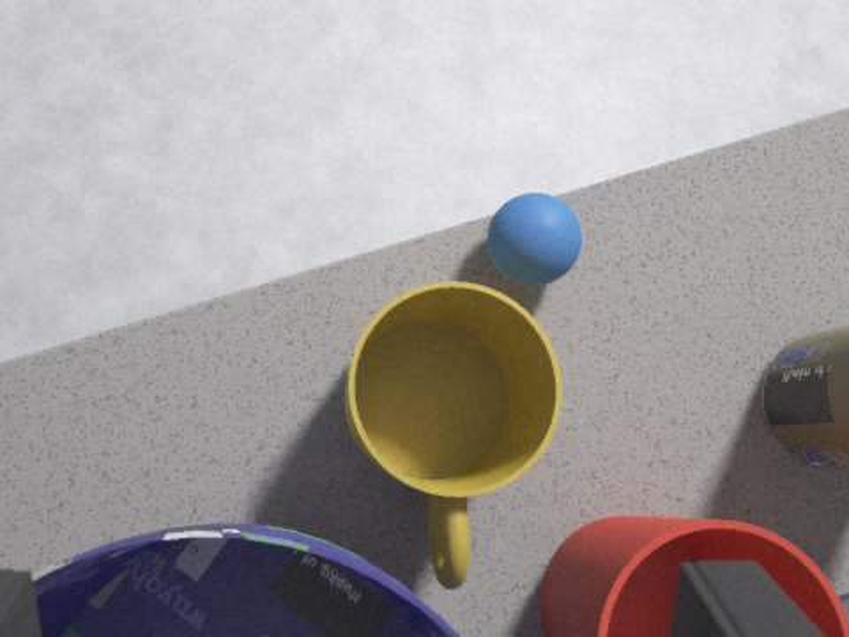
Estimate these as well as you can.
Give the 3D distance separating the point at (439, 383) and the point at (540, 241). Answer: About 80 millimeters
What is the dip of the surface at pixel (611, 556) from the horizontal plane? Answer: About 87°
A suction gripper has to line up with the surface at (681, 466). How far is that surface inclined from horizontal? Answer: About 0°
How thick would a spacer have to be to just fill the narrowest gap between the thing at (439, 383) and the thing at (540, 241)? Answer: About 24 millimeters
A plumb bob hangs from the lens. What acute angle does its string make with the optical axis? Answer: About 12°
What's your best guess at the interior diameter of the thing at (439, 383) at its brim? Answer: About 78 millimeters
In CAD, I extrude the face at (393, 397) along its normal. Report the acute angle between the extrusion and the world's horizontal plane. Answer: About 90°
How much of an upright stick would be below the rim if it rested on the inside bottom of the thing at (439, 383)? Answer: About 68 millimeters
